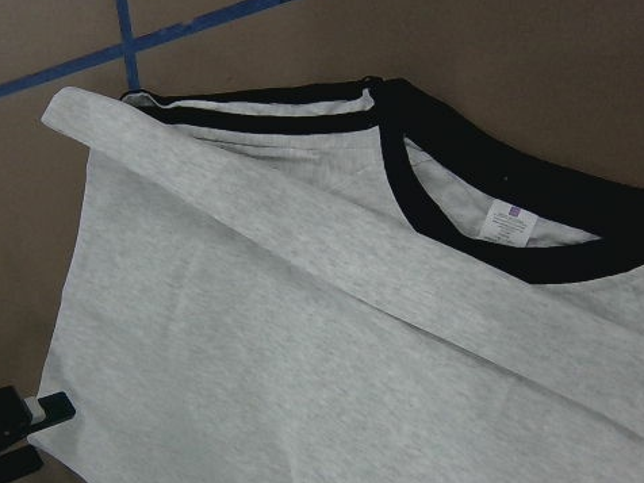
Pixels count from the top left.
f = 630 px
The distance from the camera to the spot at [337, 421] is 0.393 metres.
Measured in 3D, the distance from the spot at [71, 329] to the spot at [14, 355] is 0.069 metres.
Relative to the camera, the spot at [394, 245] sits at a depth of 0.377 metres.
